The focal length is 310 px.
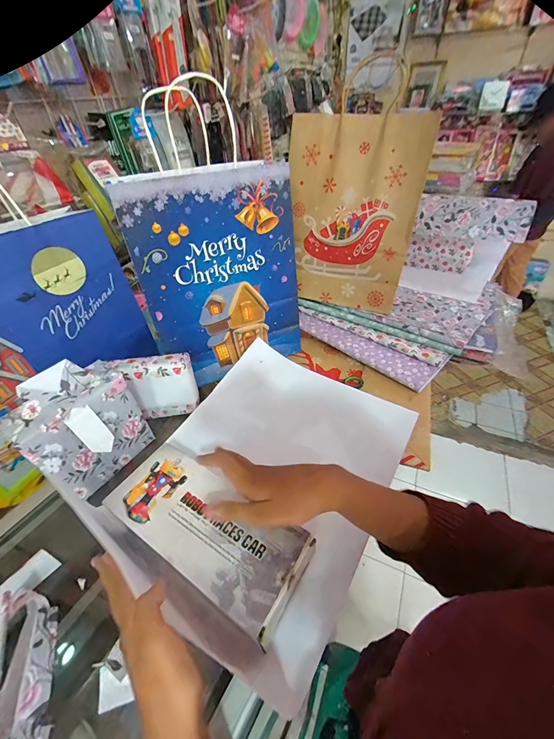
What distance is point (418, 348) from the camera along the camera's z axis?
57.8 centimetres

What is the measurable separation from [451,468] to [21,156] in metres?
2.080

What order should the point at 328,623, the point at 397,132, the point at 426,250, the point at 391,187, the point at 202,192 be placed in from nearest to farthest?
1. the point at 328,623
2. the point at 202,192
3. the point at 397,132
4. the point at 391,187
5. the point at 426,250

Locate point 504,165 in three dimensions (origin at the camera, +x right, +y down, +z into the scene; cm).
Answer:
(149.1, -133.6, 201.2)

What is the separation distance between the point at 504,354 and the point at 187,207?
1.979 feet

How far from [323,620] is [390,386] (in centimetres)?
36.8

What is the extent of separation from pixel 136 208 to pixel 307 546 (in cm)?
44.7

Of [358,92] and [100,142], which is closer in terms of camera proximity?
[100,142]

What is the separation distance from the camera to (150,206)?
1.324ft

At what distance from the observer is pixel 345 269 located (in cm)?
63.3

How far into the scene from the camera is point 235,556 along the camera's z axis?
0.295 m

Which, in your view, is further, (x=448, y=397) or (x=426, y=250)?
(x=448, y=397)

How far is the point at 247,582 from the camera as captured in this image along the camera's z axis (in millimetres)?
279

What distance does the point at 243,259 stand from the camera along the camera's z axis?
1.640 ft

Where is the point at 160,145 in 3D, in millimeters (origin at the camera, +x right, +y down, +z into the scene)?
(-271, -518, 710)

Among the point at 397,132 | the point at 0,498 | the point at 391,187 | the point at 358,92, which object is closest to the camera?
the point at 397,132

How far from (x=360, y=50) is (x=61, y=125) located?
2.077 metres

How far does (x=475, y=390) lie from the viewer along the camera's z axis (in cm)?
202.3

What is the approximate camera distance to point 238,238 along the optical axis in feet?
1.569

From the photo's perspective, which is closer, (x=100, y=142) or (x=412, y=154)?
(x=412, y=154)

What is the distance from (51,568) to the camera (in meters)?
0.361

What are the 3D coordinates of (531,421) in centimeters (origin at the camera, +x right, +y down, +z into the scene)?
(150.4, 30.6, 181.2)

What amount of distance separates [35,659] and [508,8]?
2104 millimetres
